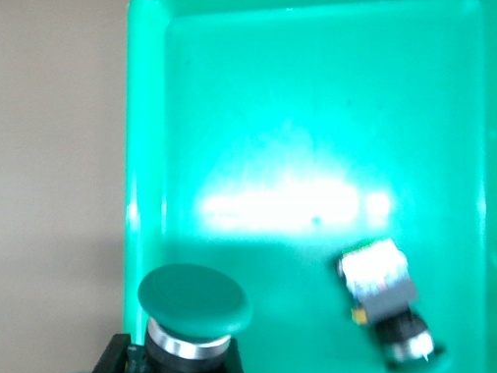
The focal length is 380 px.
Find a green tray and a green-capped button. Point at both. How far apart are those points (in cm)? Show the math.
Green tray: pixel (309, 121), depth ≈ 25.8 cm
Green-capped button: pixel (192, 298), depth ≈ 13.3 cm
Gap in the image plane ≈ 12.2 cm
Depth gap = 25.8 − 13.3 = 12.5 cm
Total distance = √(gap in the image plane² + depth gap²) = √(12.2² + 12.5²) = 17.5 cm
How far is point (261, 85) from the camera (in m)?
0.263
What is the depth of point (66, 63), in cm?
28.5
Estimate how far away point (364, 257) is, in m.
0.227
